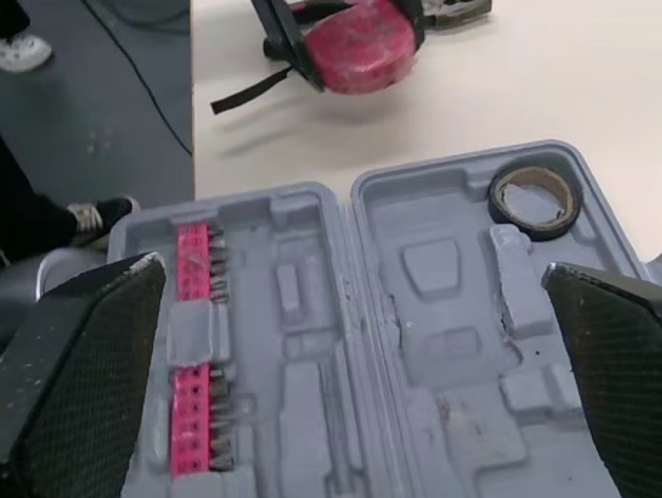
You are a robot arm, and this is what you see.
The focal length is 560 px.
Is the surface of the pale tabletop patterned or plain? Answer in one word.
Plain
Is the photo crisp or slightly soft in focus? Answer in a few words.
Slightly soft and blurry
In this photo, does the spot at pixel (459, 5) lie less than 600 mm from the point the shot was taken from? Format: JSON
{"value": true}
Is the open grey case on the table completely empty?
No, it still holds some items, including a roll of tape.
